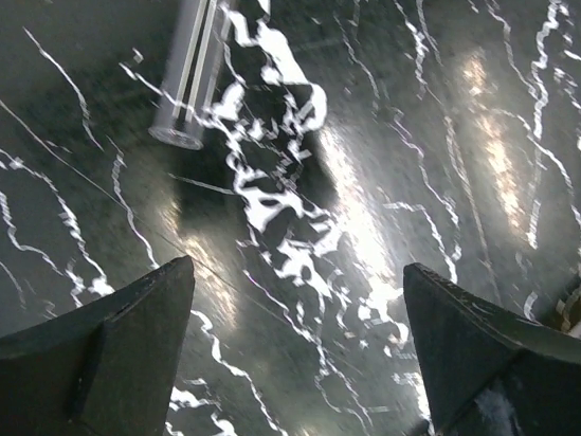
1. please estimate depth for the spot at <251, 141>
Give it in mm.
The depth is 195 millimeters.
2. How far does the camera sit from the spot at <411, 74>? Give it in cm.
19.3 centimeters or so.
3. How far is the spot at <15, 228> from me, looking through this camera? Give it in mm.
The depth is 195 millimeters.
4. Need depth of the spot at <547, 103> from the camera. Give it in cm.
Looks like 20.4 centimeters.
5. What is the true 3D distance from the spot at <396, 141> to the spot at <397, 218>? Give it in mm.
Approximately 40 millimeters.
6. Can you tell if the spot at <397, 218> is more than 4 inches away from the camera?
yes
